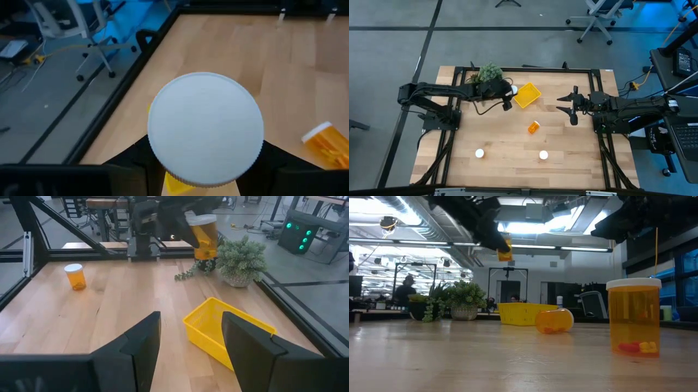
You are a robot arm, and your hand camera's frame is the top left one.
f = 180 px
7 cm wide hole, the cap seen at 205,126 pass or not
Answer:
Yes.
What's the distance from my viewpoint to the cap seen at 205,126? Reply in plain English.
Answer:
Approximately 6.6 cm.
